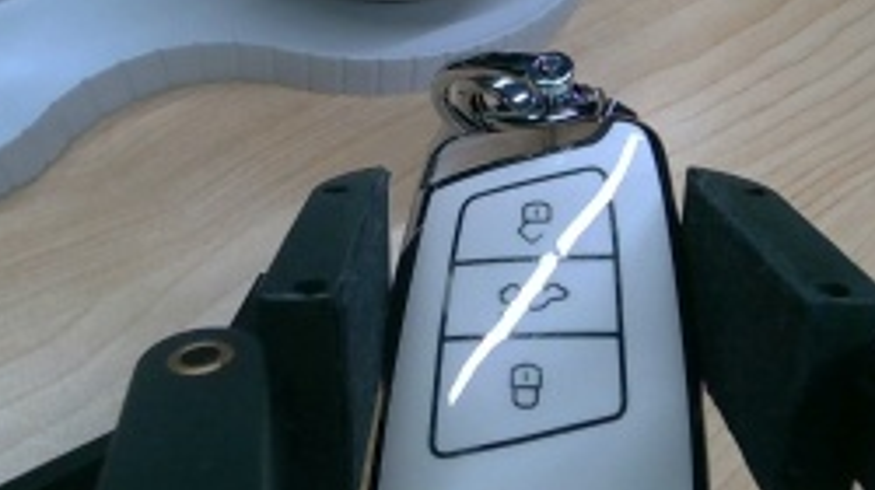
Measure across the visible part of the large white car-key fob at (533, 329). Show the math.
Actual span ≈ 3.5 cm
Opposite edges: (393, 329), (680, 329)
Apparent span = 680 − 393 = 287 px
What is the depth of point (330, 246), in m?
0.08
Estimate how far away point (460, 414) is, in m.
0.09
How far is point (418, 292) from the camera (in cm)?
10.1
